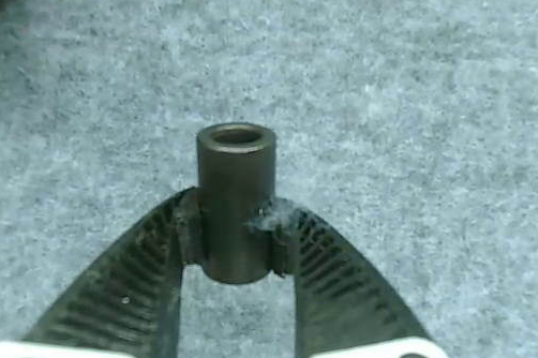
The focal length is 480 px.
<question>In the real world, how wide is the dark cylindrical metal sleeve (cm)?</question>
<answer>1.6 cm.</answer>
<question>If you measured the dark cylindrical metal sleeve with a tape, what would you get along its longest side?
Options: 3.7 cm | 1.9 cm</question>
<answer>3.7 cm</answer>
